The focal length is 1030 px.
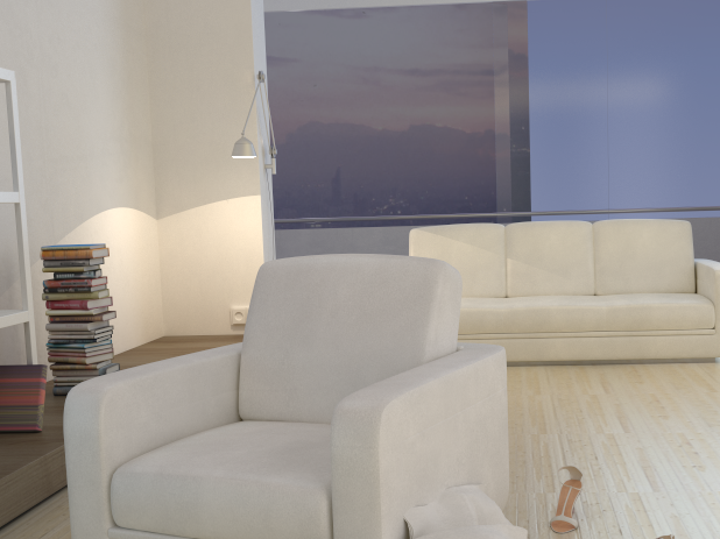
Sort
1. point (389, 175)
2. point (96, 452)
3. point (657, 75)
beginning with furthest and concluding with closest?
point (389, 175), point (657, 75), point (96, 452)

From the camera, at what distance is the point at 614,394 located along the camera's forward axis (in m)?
5.19

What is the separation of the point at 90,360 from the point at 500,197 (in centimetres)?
516

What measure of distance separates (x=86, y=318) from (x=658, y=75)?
598 centimetres

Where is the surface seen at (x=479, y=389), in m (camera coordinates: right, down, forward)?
(0.32, 0.32, 2.76)

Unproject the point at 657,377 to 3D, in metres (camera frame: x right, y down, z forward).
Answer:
(1.65, 0.60, 5.61)

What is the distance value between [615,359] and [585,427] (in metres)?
1.74

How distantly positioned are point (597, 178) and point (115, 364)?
5418mm

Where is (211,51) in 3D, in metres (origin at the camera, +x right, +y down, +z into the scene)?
(-0.96, -1.41, 6.90)

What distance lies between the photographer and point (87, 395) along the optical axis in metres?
2.66

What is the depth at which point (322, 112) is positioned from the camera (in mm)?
14425

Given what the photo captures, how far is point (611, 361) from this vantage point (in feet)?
20.1

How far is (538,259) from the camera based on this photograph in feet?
22.0

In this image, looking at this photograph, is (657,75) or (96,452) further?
(657,75)

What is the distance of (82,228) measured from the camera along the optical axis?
584 cm

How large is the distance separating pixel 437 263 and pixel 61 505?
1661 millimetres

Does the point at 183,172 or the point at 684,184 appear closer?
the point at 183,172

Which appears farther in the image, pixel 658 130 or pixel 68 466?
pixel 658 130

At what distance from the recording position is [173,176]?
7.00 m

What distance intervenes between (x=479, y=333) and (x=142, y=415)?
3.69 m

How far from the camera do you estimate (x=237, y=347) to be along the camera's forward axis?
3201 millimetres

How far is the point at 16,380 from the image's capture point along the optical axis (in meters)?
4.14

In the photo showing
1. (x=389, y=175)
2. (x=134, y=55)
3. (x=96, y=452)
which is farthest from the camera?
(x=389, y=175)
